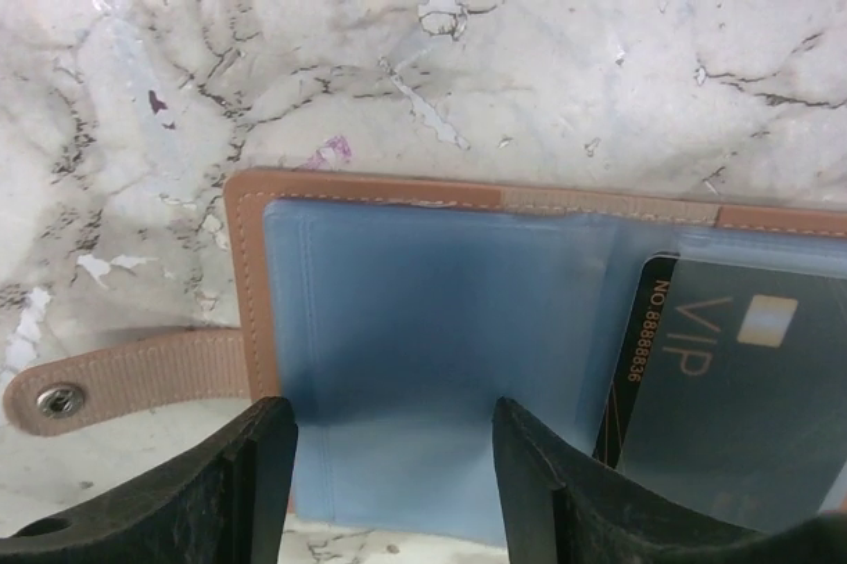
Q1. How big is the sideways gap from the hand to the dark card at 764,360, and which way in m?
A1. Roughly 0.082 m to the right for the dark card at 764,360.

Q2. Still short of the card holder at 431,305 after the jaws advance 0.023 m straight ahead?
A2. no

Q3. Camera-to-dark card at 764,360 range in m?
A3. It's about 0.131 m away.

Q4. lateral delta fingertips to the card holder at 431,305
Use m.
A4. Approximately 0.010 m to the right.

